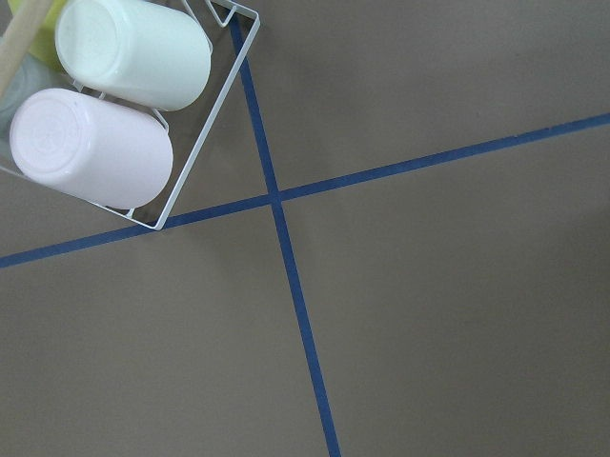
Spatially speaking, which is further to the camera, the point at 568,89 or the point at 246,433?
the point at 568,89

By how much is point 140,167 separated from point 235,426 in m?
0.243

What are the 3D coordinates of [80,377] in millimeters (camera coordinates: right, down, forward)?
(-204, 133, 402)

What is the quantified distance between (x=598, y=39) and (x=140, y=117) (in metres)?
0.427

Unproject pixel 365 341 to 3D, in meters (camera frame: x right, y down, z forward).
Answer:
(0.054, 0.100, 0.401)

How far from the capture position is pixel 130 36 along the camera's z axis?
0.264 m

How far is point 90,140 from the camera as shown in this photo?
0.256m

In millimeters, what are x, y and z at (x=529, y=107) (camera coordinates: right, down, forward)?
(212, -118, 419)

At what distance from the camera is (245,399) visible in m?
0.398

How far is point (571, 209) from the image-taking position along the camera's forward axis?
1.342 feet

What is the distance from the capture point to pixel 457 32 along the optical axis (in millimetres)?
427

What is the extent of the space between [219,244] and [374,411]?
20.6 centimetres

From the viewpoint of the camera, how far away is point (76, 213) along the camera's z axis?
41.6 centimetres

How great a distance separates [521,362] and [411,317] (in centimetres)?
10.6

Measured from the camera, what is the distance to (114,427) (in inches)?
15.63

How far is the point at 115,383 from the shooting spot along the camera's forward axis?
401 mm

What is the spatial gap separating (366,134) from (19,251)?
0.344m

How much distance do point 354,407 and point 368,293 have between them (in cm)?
10.2

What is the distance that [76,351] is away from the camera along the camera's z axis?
40.4 cm
